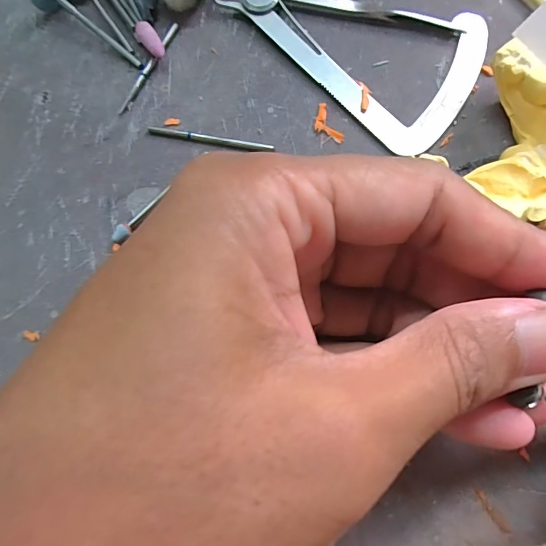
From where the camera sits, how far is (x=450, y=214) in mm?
82

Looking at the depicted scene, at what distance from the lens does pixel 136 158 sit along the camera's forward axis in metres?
0.142

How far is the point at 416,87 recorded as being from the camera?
0.144m

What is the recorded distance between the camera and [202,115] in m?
0.144

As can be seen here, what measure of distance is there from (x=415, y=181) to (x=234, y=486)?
6.5cm

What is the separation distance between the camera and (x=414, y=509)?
112 millimetres

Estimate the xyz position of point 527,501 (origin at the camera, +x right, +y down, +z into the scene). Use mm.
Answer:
(72, 64, 111)

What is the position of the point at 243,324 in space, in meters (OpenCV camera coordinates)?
(-0.005, 0.008, 0.064)

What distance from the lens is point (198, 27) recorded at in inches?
6.06

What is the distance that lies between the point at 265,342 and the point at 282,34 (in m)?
0.128

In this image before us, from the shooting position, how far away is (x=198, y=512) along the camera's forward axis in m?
0.050

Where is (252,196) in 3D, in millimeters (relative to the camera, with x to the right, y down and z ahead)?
(-4, -14, 72)

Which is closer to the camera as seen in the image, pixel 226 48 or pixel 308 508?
pixel 308 508

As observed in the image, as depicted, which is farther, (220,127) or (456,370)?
(220,127)

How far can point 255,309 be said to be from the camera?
0.067 m

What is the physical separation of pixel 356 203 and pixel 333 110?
0.076m

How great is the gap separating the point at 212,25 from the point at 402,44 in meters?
0.071

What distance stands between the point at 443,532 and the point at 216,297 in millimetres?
100

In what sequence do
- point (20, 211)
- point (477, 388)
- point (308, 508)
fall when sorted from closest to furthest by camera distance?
point (308, 508) < point (477, 388) < point (20, 211)

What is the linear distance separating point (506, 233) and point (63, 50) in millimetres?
162

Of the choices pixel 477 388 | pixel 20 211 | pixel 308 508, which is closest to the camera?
pixel 308 508

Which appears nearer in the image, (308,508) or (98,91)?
(308,508)

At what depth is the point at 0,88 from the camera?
15.0cm
